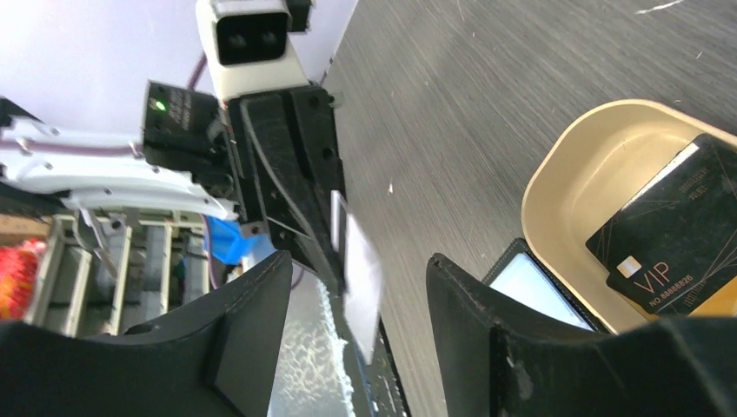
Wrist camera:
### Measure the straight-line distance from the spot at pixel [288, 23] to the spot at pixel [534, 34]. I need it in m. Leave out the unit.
0.200

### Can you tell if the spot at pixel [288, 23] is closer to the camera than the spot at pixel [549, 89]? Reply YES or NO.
YES

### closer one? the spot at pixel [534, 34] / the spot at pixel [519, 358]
spot at pixel [519, 358]

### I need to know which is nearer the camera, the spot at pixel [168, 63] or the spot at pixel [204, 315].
spot at pixel [204, 315]

